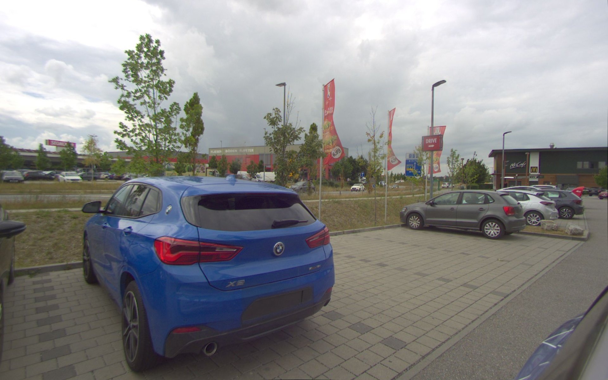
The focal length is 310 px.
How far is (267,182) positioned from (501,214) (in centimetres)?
886

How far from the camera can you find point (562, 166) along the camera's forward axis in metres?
67.6

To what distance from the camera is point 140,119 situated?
9559 millimetres

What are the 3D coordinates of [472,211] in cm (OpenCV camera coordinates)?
(542, 76, 989)

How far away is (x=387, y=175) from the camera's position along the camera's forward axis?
2185cm

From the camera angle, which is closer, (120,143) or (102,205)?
(102,205)

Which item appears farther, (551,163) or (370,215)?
(551,163)

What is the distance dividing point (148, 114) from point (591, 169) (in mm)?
85815

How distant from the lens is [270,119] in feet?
42.7

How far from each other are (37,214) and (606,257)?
640 inches

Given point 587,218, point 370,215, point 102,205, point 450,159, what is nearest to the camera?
point 102,205

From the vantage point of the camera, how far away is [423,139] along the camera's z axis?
14.2 m

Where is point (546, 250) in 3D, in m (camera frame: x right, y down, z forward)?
(6.03, 1.50, 7.69)

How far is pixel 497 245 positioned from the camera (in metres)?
8.07

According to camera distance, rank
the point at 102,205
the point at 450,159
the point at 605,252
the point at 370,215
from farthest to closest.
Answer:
the point at 450,159, the point at 370,215, the point at 605,252, the point at 102,205

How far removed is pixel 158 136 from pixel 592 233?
14152mm

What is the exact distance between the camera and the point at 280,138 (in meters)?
14.2

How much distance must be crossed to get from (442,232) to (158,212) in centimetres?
960

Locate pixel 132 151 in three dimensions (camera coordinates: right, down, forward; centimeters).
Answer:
(-515, -104, 965)

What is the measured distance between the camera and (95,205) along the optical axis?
3927mm

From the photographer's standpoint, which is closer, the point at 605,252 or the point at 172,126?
the point at 605,252

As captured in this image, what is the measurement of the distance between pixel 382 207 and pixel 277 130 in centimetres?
1408

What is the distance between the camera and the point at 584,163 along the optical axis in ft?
217
